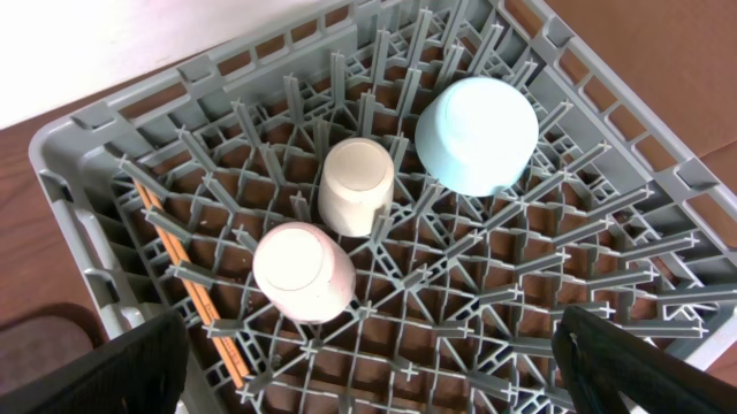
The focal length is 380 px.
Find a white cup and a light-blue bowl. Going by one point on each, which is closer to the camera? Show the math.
White cup: at (303, 266), depth ≈ 25.2 cm
Light-blue bowl: at (477, 131), depth ≈ 33.4 cm
Compare the depths: 25.2 < 33.4
Closer: white cup
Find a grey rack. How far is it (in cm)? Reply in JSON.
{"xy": [592, 237], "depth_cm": 39.0}
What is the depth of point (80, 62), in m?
0.39
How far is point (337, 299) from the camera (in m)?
0.28
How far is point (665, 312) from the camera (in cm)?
37.1
